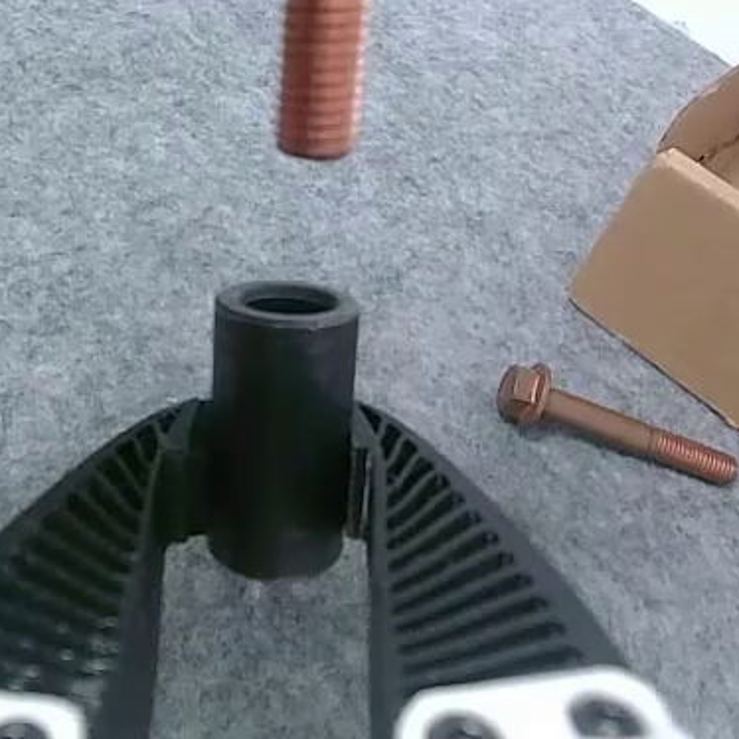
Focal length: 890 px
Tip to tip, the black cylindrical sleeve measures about 42 mm.
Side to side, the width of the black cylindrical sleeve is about 19 mm.
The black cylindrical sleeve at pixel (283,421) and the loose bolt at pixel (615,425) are 174 mm apart.
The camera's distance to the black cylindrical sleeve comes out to 119 mm.
